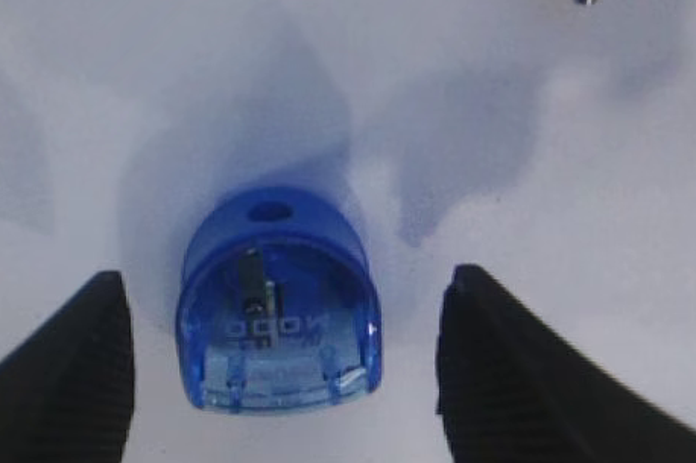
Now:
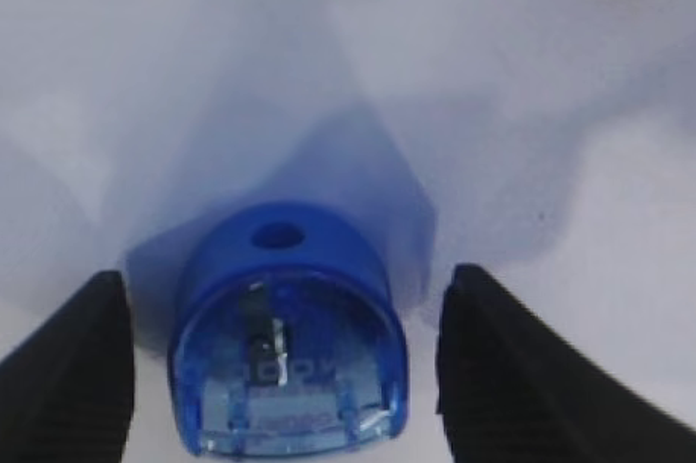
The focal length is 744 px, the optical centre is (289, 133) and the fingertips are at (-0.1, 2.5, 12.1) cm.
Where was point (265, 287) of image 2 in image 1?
[259, 252]
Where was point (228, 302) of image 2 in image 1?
[227, 267]
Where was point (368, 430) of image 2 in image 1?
[348, 386]
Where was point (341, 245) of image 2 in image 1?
[324, 219]
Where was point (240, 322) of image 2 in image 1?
[238, 284]
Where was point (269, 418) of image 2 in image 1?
[263, 371]
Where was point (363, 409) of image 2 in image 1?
[345, 372]
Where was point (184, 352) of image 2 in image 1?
[189, 313]
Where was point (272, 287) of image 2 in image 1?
[265, 252]
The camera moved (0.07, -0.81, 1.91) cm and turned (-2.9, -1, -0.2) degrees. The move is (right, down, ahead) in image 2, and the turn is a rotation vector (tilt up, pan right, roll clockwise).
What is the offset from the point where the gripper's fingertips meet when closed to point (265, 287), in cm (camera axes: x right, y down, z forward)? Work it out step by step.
Match in image 1: (259, 252)
Lens distortion: small
Corrected for the turn = (259, 252) rotated by (2.9, 1, 0.2) degrees = (272, 214)
Shift in y = 214 − 287 = -73 px
Pixels from centre = 214 − 133 = 81 px
Depth = (focal length × move down − pixels from centre × move ahead) / shift = (744 × (-0.81) − 81 × 1.91) / (-73) = (-602.64 − 154.71) / (-73) = -757.35 / (-73) = 10.4 cm
Right of the camera = (x − centre x) × depth / focal length = (265 − 289) × 10.4 / 744 = -0.3 cm
Down from the camera = (y − centre y) × depth / focal length = (287 − 133) × 10.4 / 744 = 2.2 cm
Offset = (right, down, depth) − fingertips = (-0.3, 2.2, 10.4) − (-0.1, 2.5, 12.1) = (-0.2, -0.3, -1.7) cm
Between the fingers? maybe
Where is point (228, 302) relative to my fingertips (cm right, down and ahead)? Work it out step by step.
Match in image 1: (227, 267)
Lens distortion: small
Corrected for the turn = (227, 267) rotated by (2.9, 1, 0.2) degrees = (240, 228)
Shift in y = 228 − 302 = -74 px
Pixels from centre = 228 − 133 = 95 px
Depth = (focal length × move down − pixels from centre × move ahead) / shift = (744 × (-0.81) − 95 × 1.91) / (-74) = (-602.64 − 181.45) / (-74) = -784.09 / (-74) = 10.6 cm
Right of the camera = (x − centre x) × depth / focal length = (228 − 289) × 10.6 / 744 = -0.9 cm
Down from the camera = (y − centre y) × depth / focal length = (302 − 133) × 10.6 / 744 = 2.4 cm
Offset = (right, down, depth) − fingertips = (-0.9, 2.4, 10.6) − (-0.1, 2.5, 12.1) = (-0.8, -0.1, -1.5) cm
Between the fingers? yes
